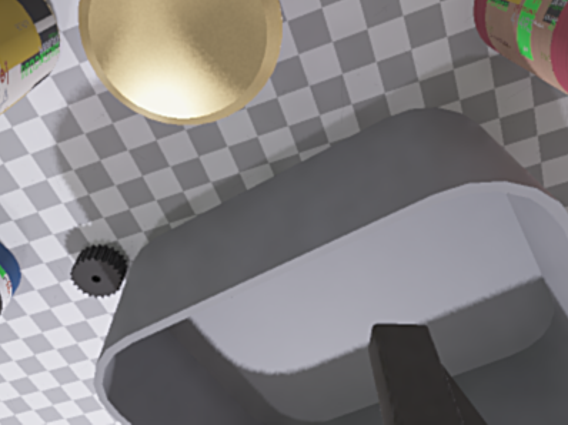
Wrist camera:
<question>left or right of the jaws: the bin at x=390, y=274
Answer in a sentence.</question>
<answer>The side of the gripper that the bin at x=390, y=274 is on is the right.</answer>
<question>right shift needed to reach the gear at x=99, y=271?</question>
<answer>No.</answer>
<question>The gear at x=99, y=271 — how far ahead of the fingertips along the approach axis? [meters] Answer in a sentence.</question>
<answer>To be level with the gear at x=99, y=271, the gripper must still advance 0.165 meters.</answer>
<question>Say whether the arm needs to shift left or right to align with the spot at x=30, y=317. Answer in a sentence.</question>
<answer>The spot at x=30, y=317 lies to the gripper's left.</answer>
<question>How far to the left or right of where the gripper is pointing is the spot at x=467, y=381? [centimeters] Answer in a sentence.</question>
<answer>The sideways correction needed to align the end effector with the spot at x=467, y=381 is 17.4 centimeters right.</answer>
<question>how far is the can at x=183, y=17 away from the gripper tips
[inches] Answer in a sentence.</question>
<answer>The can at x=183, y=17 is located 2.8 inches from the end effector's fingertips.</answer>
